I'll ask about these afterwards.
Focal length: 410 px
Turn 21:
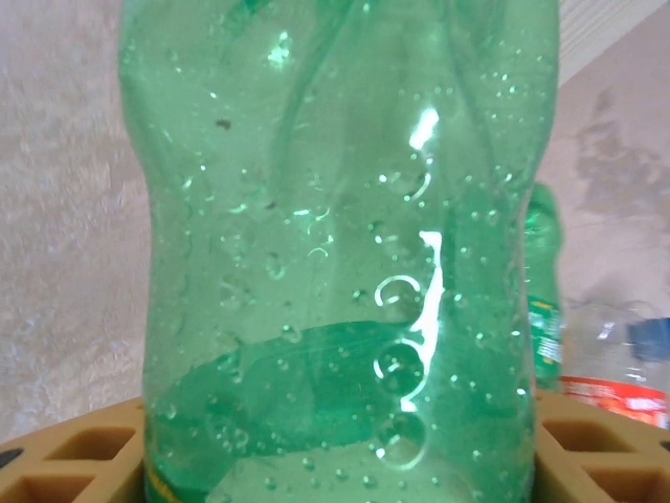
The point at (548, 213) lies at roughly 22 centimetres from the camera.
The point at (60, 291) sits 20 centimetres from the camera.
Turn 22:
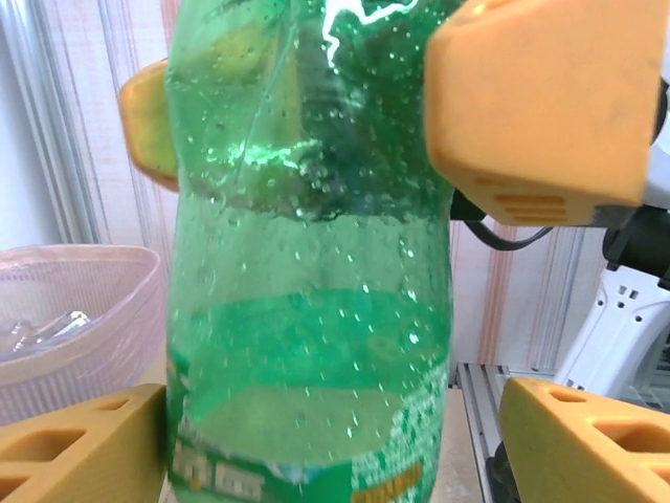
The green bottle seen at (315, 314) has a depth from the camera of 7 centimetres.
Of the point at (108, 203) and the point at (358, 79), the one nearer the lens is the point at (358, 79).
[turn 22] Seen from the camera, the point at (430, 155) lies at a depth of 5 centimetres.
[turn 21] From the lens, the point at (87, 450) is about 7 centimetres away.
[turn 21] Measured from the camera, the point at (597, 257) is 28 centimetres away.
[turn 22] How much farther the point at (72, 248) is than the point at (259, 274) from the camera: 45 centimetres.
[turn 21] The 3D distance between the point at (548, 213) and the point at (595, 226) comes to 10 centimetres.
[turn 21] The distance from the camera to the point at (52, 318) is 20 centimetres.
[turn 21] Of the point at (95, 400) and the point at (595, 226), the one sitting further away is the point at (595, 226).
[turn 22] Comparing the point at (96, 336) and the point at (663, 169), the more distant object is the point at (96, 336).
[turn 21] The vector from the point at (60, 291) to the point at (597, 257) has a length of 33 centimetres.
